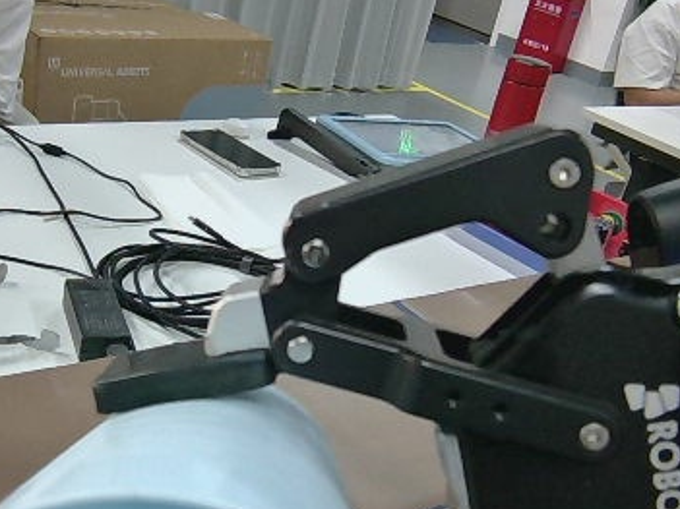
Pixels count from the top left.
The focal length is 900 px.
the surface at (469, 490) observed depth: 0.180 meters
estimated depth of the surface at (97, 88): 2.933 meters
distance from the surface at (444, 211) to the surface at (138, 68): 2.984 meters
the surface at (245, 134) depth: 1.447 meters
the surface at (138, 68) camera depth: 3.007 meters
true distance the surface at (469, 490) to the surface at (245, 134): 1.302 meters
